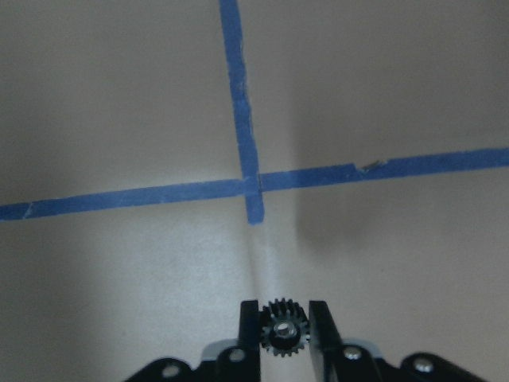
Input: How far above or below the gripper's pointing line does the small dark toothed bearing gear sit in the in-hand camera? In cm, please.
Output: up by 0.5
